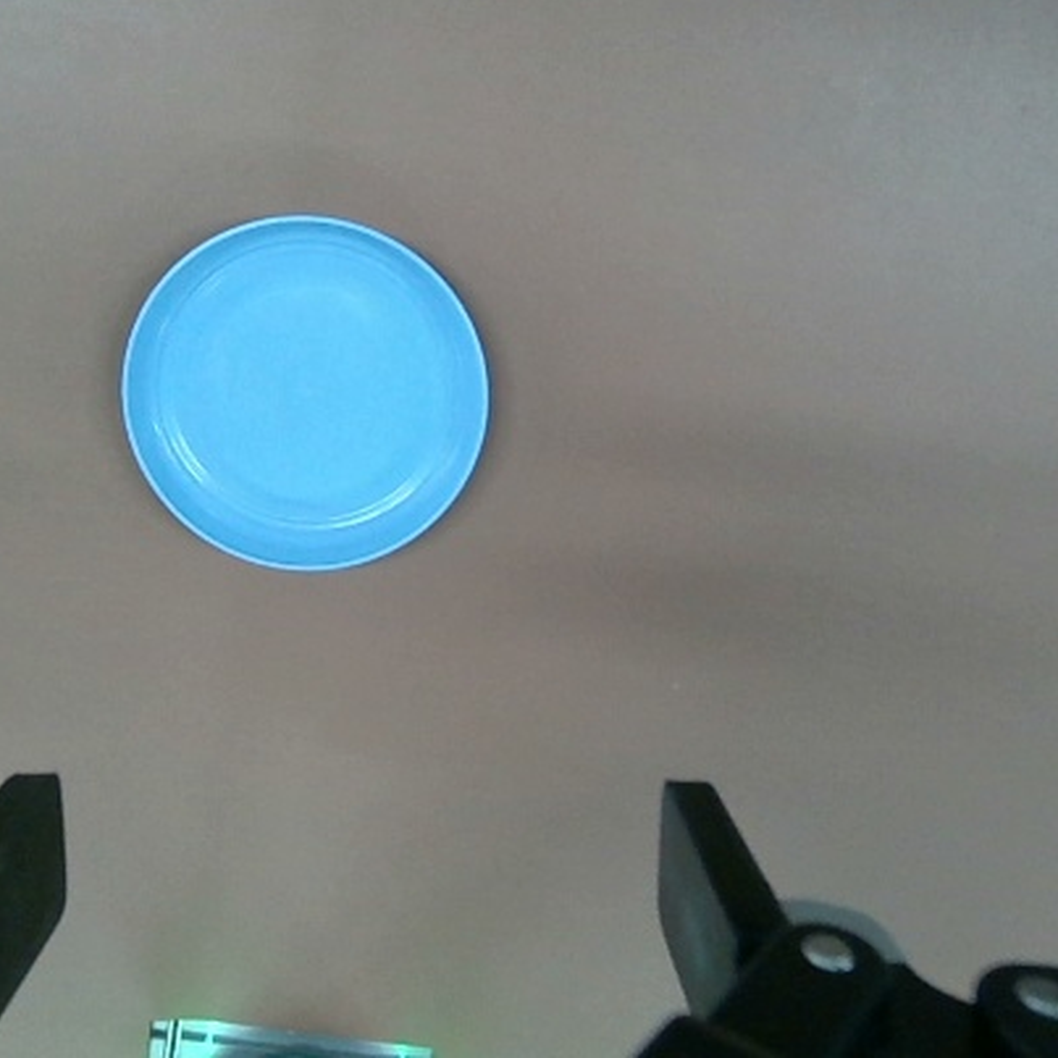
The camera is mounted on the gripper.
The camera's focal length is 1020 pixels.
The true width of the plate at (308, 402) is 198 millimetres.
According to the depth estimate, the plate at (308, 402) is 569 millimetres from the camera.
